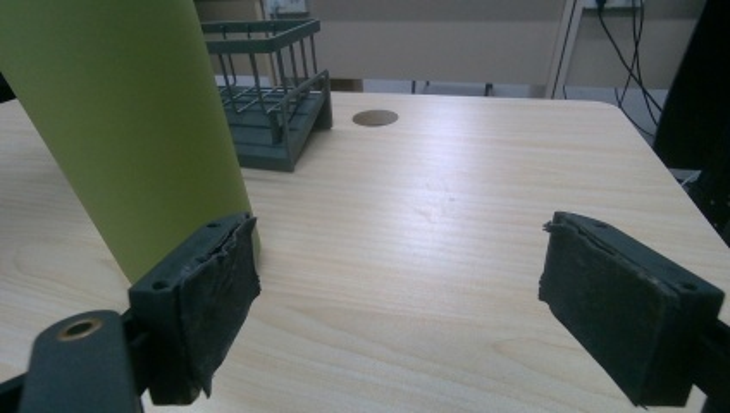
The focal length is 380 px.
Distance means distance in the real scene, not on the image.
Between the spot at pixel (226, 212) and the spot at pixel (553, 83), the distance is 155.1 centimetres.
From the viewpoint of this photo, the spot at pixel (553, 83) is 142.7 centimetres away.
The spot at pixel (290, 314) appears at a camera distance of 19.1 centimetres.
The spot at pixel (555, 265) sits 9.2 centimetres from the camera.
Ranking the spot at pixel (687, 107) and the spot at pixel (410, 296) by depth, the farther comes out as the spot at pixel (687, 107).
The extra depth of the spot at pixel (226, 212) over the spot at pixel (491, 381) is 2.4 centimetres.
